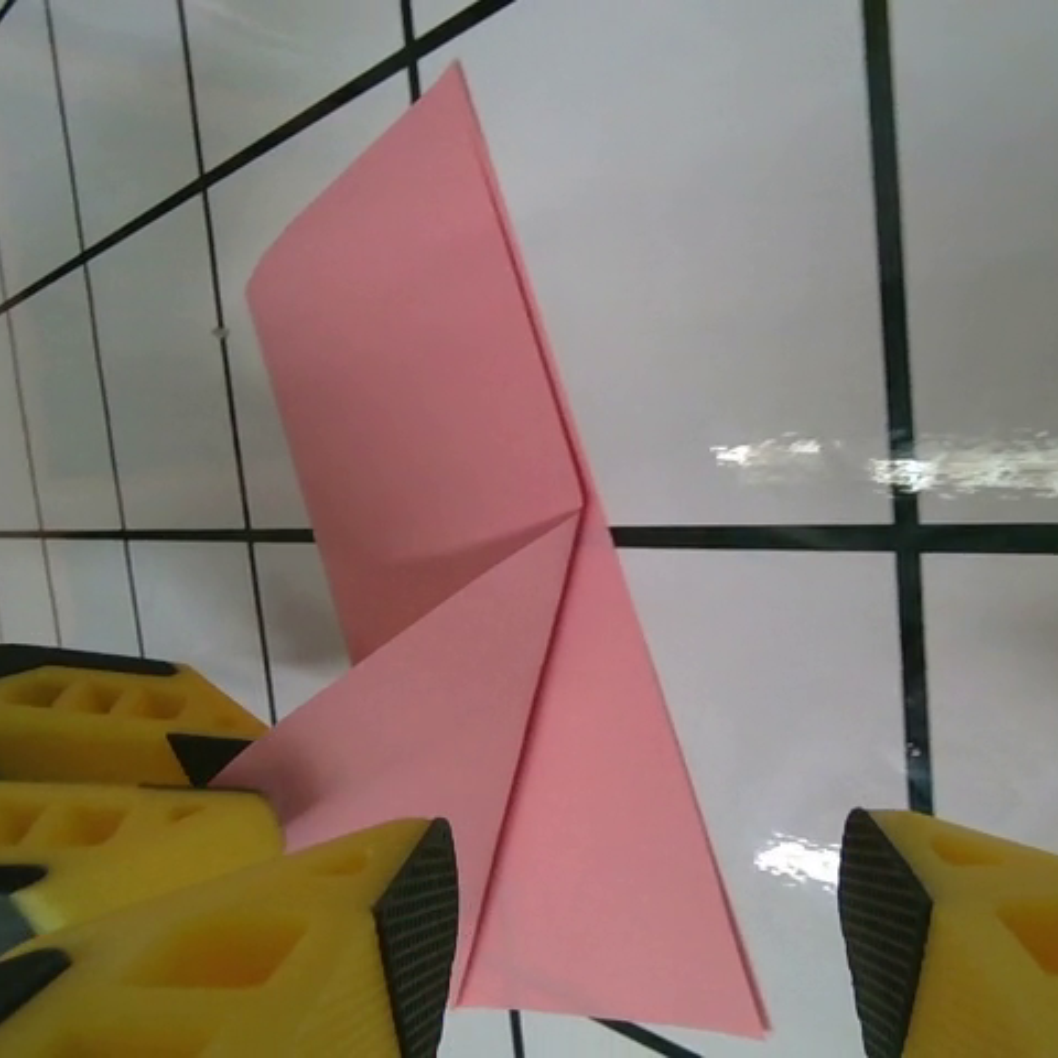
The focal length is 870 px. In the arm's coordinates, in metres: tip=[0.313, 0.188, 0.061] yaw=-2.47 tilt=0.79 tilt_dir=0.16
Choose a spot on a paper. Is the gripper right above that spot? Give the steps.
Paper: pixel (501, 704)
Where the gripper would land: (868, 736)
Error right in the image ~ -0.080 m
Error up in the image ~ -0.009 m, after correcting for the viewing angle (in raw pixels, the point is above the landing spot)
Image right, in the arm's axes = (cos(yaw), sin(yaw)) = (cos(-2.47), sin(-2.47)) = (-0.783, -0.622)
Image up, in the arm's axes = (-sin(yaw), cos(yaw)) = (0.622, -0.783)
Move = error right * image right + error up * image up = -0.080 * (-0.783, -0.622) + (-0.009) * (0.622, -0.783) = (0.057, 0.057) m
Goal = tip + move = (0.313, 0.188) + (0.057, 0.057) = (0.370, 0.245) m
Distance to move = sqrt(0.057**2 + 0.057**2) = 0.081 m
Lined up (within 0.02 m)? 0.081 >= 0.02, so no
